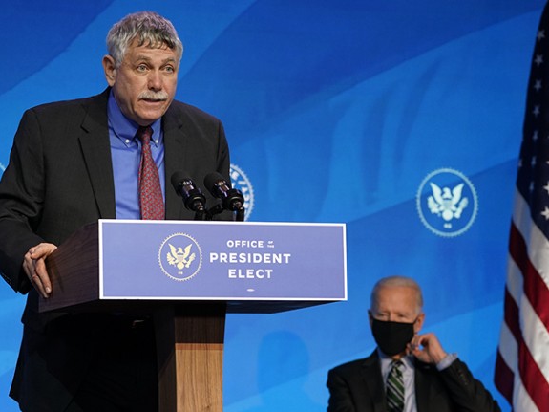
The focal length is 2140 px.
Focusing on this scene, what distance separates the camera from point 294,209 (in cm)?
1053

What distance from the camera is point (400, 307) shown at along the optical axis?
29.5ft

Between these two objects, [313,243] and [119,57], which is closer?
[313,243]

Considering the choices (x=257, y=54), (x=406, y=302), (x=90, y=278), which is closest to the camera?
(x=90, y=278)

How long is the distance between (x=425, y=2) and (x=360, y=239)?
4.53 feet

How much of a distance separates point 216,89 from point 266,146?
1.24 ft

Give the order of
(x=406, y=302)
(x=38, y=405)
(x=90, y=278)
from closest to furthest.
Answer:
(x=90, y=278)
(x=38, y=405)
(x=406, y=302)

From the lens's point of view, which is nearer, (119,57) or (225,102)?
(119,57)

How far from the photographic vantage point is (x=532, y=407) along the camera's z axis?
33.6ft

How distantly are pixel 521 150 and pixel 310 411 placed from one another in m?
1.76

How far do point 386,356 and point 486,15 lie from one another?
302 cm

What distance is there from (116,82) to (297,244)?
4.04 ft

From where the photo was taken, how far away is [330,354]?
1051 centimetres

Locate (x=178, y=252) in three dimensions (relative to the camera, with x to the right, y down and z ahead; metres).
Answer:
(-0.18, 0.09, 4.01)

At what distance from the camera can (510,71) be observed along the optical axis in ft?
37.1

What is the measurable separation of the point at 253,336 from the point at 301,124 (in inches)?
43.4

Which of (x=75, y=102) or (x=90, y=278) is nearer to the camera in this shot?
(x=90, y=278)

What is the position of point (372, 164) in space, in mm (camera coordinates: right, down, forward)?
(497, -207, 10802)

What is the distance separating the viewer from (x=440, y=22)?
1119 cm

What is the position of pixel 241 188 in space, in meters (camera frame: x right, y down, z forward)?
(-0.16, -0.08, 10.37)

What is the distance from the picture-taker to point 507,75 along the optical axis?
1130cm

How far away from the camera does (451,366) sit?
8.72 meters

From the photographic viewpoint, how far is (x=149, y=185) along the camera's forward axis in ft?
16.4
